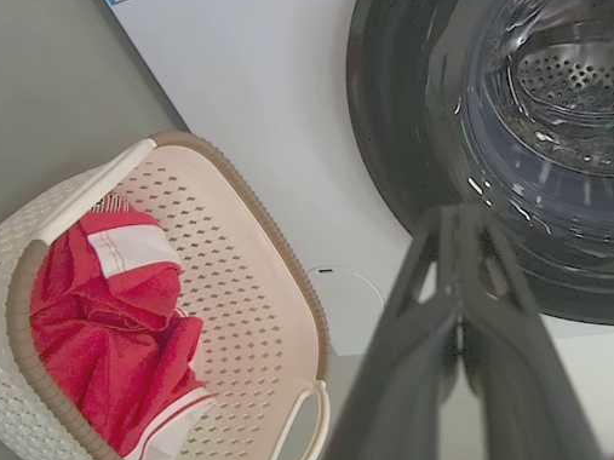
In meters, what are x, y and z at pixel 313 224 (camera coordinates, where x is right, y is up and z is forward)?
(0.007, 0.006, 0.680)

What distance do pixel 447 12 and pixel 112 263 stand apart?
1.049 feet

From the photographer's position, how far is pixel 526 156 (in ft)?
1.752

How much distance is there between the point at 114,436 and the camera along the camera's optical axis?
490mm

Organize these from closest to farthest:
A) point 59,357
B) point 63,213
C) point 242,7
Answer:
1. point 63,213
2. point 59,357
3. point 242,7

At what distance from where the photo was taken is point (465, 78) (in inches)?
18.99

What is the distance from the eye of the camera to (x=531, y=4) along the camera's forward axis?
1.459ft

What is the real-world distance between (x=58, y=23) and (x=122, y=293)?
25.3 cm

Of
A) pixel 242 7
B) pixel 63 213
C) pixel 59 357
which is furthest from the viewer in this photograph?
pixel 242 7

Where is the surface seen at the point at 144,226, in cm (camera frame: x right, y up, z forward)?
(-12.9, 0.5, 53.5)

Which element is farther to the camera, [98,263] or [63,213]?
[98,263]

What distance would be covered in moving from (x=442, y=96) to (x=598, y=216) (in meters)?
0.200

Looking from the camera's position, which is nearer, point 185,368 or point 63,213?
point 63,213

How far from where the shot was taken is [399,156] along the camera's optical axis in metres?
0.537

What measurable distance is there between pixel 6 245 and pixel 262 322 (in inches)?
9.99

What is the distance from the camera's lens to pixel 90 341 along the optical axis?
1.569 ft

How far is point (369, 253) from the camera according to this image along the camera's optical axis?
67.4cm

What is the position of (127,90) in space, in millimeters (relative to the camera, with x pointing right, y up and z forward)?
(-171, 138, 618)

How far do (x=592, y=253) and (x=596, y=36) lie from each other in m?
0.209

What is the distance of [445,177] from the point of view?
1.756 ft

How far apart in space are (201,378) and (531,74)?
427mm

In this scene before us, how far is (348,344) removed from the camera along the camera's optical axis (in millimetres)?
796
